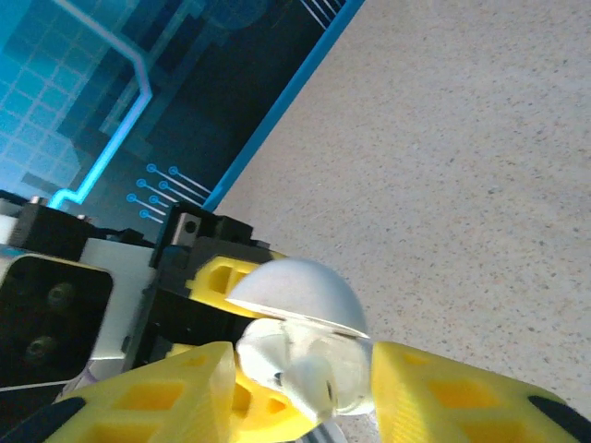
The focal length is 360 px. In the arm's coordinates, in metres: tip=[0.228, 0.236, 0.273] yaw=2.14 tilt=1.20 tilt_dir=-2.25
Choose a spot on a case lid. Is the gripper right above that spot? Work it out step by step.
Case lid: at (295, 288)
Spot straight below the gripper: (316, 364)
Error right in the picture ≈ 0.002 m
Error up in the picture ≈ 0.018 m
Picture right, in the arm's axes = (cos(yaw), sin(yaw)) = (cos(2.14), sin(2.14)) = (-0.539, 0.842)
Picture up, in the arm's axes = (-sin(yaw), cos(yaw)) = (-0.842, -0.539)
Move = error right * picture right + error up * picture up = 0.002 * (-0.539, 0.842) + 0.018 * (-0.842, -0.539) = (-0.016, -0.008) m
Target = tip + move = (0.228, 0.236) + (-0.016, -0.008) = (0.212, 0.228) m
Length of the move = sqrt((-0.016)^2 + (-0.008)^2) = 0.018 m
Lined up (within 0.02 m)? 0.018 < 0.02, so yes
